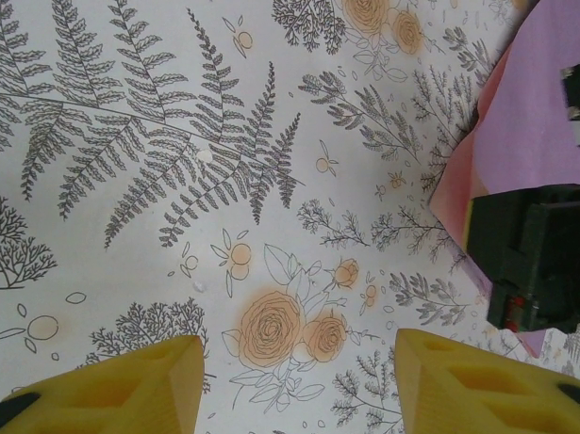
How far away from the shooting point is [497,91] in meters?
0.299

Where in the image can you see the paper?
(540, 111)

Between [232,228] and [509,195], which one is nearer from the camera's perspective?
[232,228]

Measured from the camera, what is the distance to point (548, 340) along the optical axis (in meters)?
0.418

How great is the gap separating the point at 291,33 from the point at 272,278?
0.407 feet

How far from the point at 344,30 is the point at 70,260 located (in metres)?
0.179

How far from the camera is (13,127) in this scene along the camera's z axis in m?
0.120

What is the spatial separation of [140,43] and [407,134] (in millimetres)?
171

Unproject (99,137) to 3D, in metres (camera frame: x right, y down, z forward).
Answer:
(-0.071, -0.030, 0.136)

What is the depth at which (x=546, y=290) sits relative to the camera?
0.542 ft

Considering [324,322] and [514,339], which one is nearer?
[324,322]

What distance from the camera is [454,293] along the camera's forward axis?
29.0 cm

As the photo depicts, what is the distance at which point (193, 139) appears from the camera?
0.157 meters

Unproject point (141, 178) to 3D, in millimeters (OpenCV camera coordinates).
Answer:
(-59, -15, 146)

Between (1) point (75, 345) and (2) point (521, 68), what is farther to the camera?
(2) point (521, 68)

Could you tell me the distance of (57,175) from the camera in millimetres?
129

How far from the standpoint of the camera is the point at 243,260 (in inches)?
6.91

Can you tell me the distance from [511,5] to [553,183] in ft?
0.580
